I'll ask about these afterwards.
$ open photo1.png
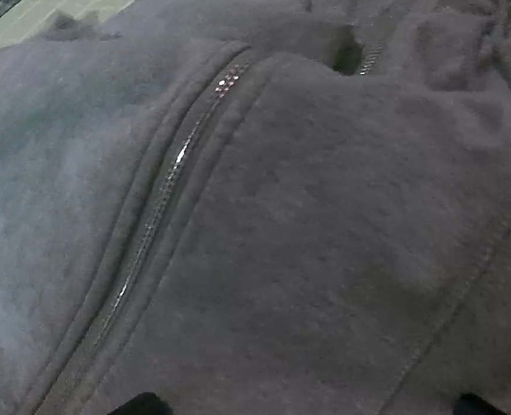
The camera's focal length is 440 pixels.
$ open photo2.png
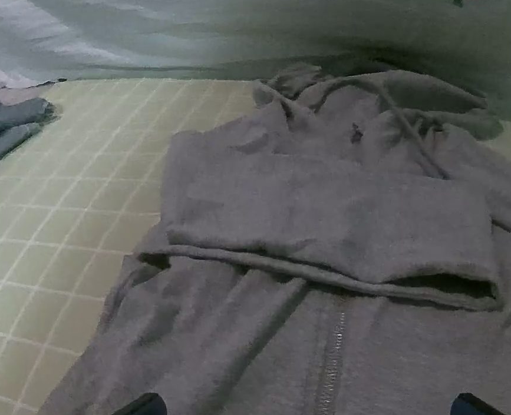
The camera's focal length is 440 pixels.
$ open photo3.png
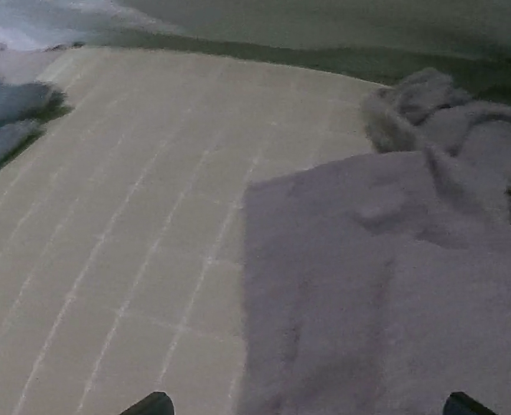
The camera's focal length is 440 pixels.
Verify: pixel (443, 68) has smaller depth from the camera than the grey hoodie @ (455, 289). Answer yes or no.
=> no
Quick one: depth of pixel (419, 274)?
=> approximately 0.229 metres
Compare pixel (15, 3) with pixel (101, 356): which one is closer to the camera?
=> pixel (101, 356)
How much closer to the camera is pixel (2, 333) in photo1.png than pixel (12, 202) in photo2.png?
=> 0.274 metres
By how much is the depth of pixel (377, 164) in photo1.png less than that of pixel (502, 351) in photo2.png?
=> 0.117 metres
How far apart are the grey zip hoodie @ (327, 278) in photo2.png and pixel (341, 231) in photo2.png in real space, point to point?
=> approximately 0.045 metres
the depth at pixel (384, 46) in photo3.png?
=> approximately 0.363 metres
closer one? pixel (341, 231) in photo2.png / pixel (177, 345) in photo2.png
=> pixel (177, 345) in photo2.png
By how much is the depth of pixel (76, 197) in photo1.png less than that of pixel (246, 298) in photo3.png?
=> 0.099 metres
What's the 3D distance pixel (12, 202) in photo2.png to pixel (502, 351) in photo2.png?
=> approximately 0.460 metres
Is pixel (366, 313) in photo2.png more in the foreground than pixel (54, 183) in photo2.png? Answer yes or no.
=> yes
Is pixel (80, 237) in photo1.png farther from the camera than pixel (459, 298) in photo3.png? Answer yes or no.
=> no
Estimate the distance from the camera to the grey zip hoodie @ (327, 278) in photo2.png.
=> approximately 0.277 metres
